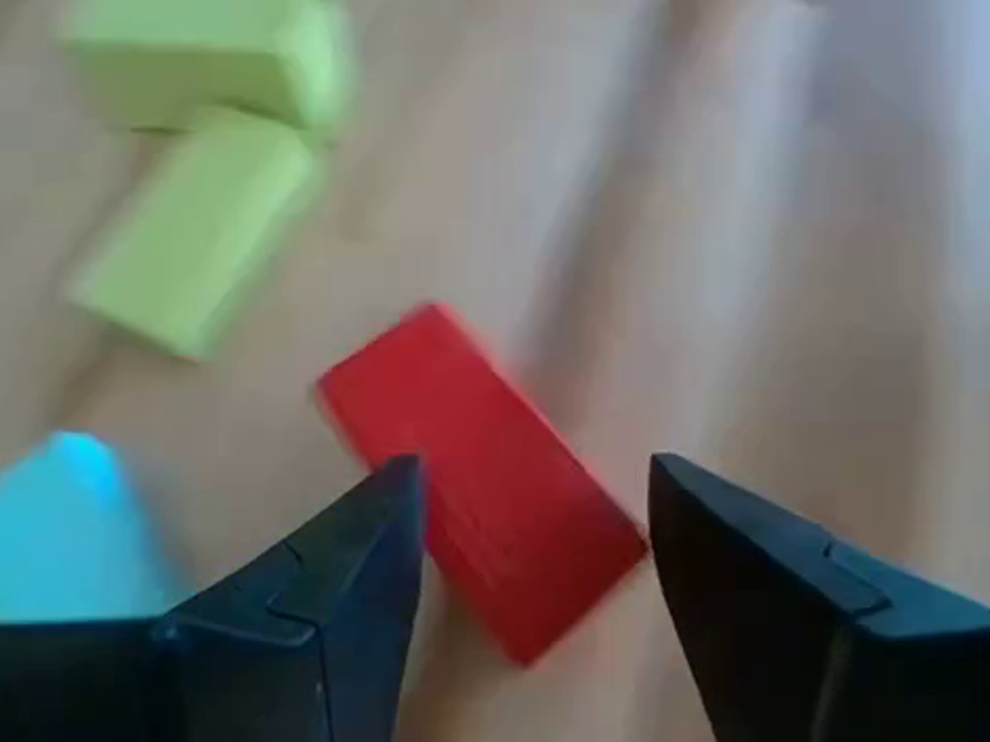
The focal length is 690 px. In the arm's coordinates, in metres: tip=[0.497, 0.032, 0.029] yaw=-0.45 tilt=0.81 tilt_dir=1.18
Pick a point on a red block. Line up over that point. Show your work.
Red block: pixel (534, 541)
Spot straight below the gripper: (545, 487)
Gap right in the picture ≈ -0.001 m
Gap up in the picture ≈ -0.008 m
Picture right, in the arm's axes = (cos(yaw), sin(yaw)) = (cos(-0.45), sin(-0.45)) = (0.900, -0.435)
Picture up, in the arm's axes = (-sin(yaw), cos(yaw)) = (0.435, 0.900)
Move = gap right * picture right + gap up * picture up = -0.001 * (0.900, -0.435) + (-0.008) * (0.435, 0.900) = (-0.004, -0.007) m
New position = tip + move = (0.497, 0.032) + (-0.004, -0.007) = (0.493, 0.025) m
Length of the move = sqrt((-0.004)^2 + (-0.007)^2) = 0.008 m
Lined up before moving (within 0.02 m)? 0.008 < 0.02, so yes
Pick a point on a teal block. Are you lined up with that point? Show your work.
Teal block: pixel (53, 549)
Spot straight below the gripper: (545, 487)
Gap right in the picture ≈ -0.090 m
Gap up in the picture ≈ -0.007 m
Picture right, in the arm's axes = (cos(yaw), sin(yaw)) = (cos(-0.45), sin(-0.45)) = (0.900, -0.435)
Picture up, in the arm's axes = (-sin(yaw), cos(yaw)) = (0.435, 0.900)
Move = gap right * picture right + gap up * picture up = -0.090 * (0.900, -0.435) + (-0.007) * (0.435, 0.900) = (-0.084, 0.033) m
New position = tip + move = (0.497, 0.032) + (-0.084, 0.033) = (0.413, 0.065) m
Length of the move = sqrt((-0.084)^2 + 0.033^2) = 0.090 m
Lined up (within 0.02 m)? 0.090 >= 0.02, so no
